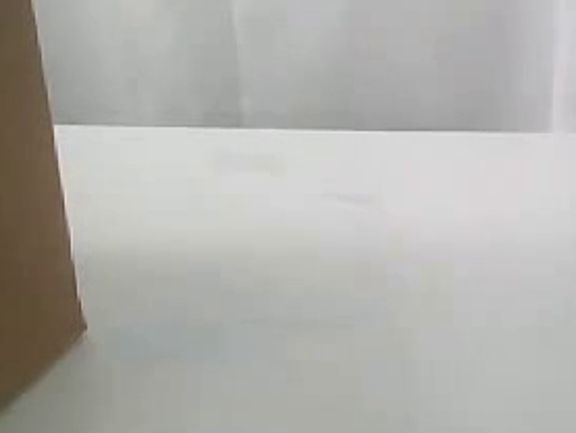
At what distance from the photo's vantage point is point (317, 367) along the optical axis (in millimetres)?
471

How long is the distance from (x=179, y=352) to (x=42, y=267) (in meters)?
0.075

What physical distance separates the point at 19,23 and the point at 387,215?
27.0 cm

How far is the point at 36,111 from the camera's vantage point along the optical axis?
440 mm

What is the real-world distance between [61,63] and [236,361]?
16.72 inches

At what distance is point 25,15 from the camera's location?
0.423 meters

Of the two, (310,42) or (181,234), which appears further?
(310,42)

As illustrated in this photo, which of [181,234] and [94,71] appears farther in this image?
[94,71]

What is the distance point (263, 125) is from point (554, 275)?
357mm

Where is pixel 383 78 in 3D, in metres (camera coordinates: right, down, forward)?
(0.076, -0.110, 0.818)

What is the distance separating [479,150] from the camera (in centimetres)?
71.6

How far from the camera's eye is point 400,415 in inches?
17.07

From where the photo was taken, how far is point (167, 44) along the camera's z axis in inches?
32.21

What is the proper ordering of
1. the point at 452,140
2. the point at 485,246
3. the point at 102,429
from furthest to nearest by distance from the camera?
1. the point at 452,140
2. the point at 485,246
3. the point at 102,429

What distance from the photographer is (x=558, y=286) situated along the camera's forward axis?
531 millimetres

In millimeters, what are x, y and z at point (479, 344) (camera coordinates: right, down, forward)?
(92, 61, 483)

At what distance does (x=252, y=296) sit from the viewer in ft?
1.757

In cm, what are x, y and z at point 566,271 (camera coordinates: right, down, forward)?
(15.2, 3.0, 54.7)

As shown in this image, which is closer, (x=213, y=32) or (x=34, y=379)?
(x=34, y=379)

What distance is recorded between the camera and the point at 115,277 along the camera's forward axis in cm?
56.2

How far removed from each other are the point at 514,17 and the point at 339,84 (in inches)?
5.72

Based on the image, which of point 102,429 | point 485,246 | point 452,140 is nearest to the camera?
point 102,429

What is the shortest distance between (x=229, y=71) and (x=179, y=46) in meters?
0.042
